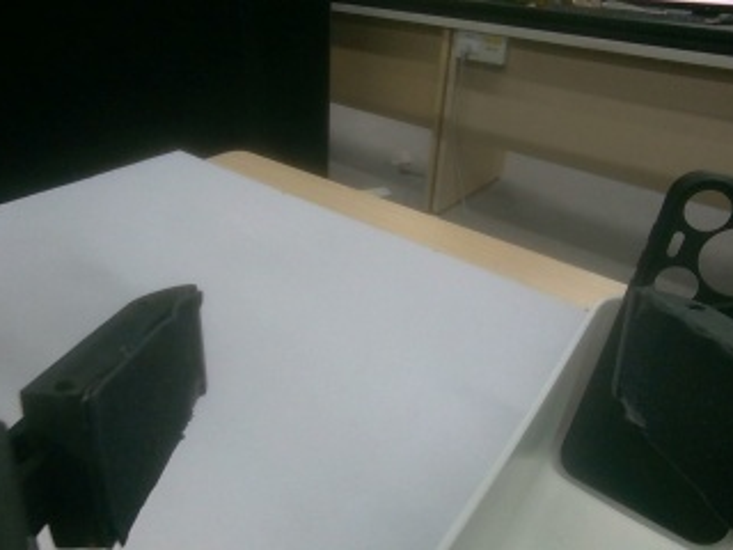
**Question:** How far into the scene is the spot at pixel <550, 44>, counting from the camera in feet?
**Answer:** 4.8

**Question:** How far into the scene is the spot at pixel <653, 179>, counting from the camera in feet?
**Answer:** 4.9

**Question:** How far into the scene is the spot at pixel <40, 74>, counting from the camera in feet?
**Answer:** 3.7

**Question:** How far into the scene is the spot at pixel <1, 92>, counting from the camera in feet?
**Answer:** 3.6

